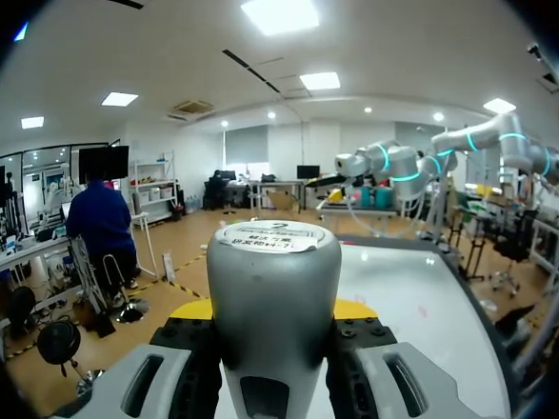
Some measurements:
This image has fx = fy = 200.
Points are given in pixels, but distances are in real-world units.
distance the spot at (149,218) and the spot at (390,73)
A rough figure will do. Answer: Looks like 5.6 m.
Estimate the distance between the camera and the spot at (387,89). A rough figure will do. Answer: It's roughly 2.8 m from the lens.
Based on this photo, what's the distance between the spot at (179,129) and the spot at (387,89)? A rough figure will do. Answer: ~5.0 m
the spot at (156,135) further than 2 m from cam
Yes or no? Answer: Yes
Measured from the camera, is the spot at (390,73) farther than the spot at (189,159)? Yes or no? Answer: No
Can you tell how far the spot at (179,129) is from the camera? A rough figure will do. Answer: It's about 4.7 m away.
